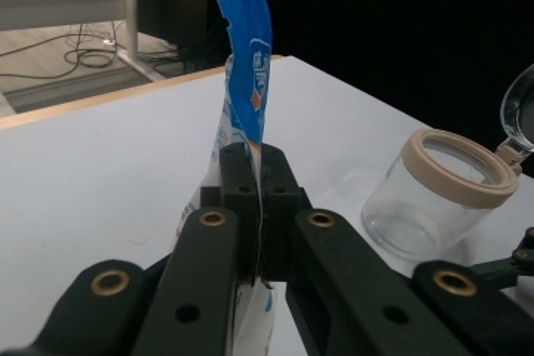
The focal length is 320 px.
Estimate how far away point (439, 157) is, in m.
0.267
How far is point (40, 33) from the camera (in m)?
2.060
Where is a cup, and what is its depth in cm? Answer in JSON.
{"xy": [448, 181], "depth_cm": 22.9}
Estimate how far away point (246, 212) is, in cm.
8.5
